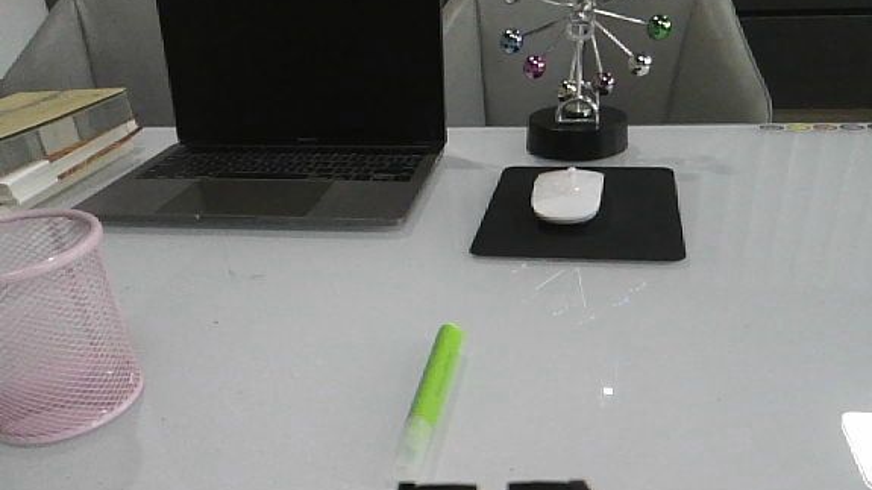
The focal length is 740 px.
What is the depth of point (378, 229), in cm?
62.8
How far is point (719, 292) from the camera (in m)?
0.51
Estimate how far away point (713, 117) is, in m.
0.92
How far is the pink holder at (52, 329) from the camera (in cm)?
40.7
